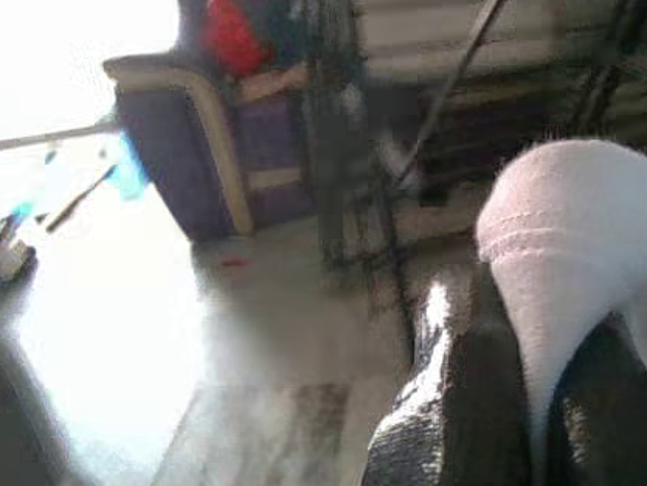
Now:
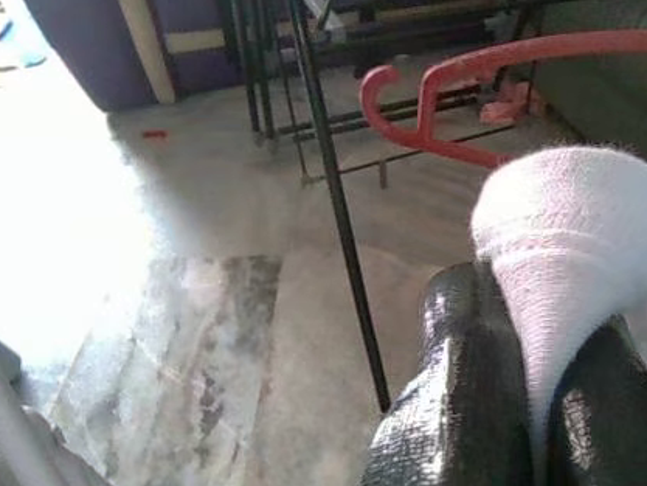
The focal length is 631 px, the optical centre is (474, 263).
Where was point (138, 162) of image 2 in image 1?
[217, 290]
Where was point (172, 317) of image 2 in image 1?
[242, 448]
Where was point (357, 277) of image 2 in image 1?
hidden
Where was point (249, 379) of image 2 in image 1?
out of view
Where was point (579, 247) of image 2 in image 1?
moved
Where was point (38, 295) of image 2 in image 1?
[118, 424]
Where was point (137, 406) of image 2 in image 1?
out of view
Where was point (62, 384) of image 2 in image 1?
out of view
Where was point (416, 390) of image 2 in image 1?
on the gripper
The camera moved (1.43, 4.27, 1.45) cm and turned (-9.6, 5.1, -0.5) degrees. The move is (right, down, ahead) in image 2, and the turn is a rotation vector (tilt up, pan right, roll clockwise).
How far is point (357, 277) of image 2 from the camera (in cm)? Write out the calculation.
Same point in image 1: hidden, so can't triangulate
Estimated depth ≈ 79.2 cm
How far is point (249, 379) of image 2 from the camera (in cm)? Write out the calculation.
Same point in image 1: out of view, so can't triangulate
Estimated depth ≈ 98.1 cm
